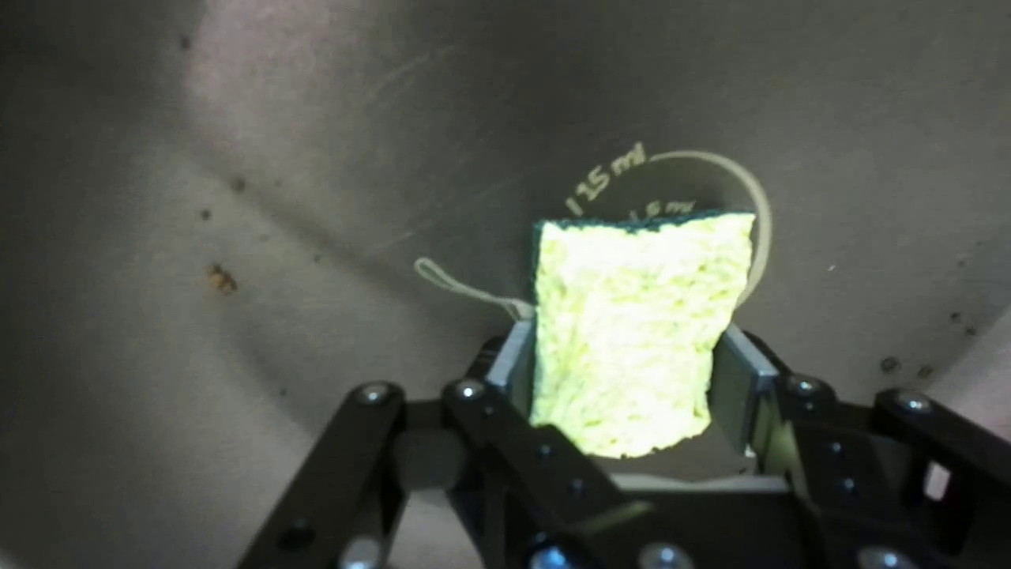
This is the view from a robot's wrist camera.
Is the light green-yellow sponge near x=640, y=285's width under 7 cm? Yes.
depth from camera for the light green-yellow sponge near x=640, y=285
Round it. 14 cm.
